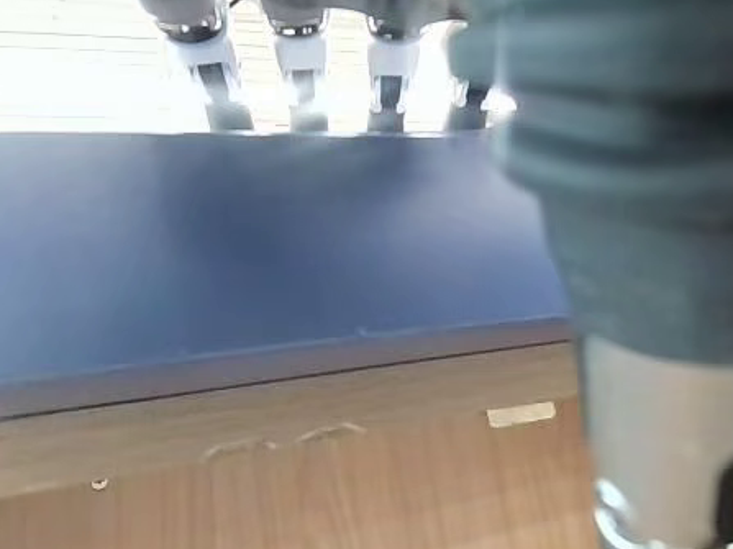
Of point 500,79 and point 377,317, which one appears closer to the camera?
point 500,79

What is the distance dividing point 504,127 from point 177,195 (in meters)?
0.062

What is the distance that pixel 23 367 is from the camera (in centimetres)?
7.8

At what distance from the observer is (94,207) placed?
92 mm

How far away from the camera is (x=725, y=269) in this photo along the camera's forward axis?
2.26 inches

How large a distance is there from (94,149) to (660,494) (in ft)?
0.359

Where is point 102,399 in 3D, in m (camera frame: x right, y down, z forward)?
(-0.049, 0.023, 0.092)

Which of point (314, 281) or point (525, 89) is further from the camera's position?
point (314, 281)

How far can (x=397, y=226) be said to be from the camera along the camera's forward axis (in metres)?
0.113

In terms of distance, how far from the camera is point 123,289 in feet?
0.287

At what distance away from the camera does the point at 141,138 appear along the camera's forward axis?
100mm

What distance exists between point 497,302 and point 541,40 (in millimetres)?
65

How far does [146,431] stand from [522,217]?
0.098m

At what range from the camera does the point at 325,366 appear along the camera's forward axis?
110 mm

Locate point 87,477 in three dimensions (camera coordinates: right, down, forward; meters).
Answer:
(-0.062, 0.045, 0.112)

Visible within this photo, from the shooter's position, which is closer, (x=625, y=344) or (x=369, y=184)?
(x=625, y=344)

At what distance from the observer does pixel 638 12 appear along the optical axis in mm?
50

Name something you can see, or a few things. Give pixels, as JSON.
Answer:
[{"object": "blue folder", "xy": [169, 267]}]
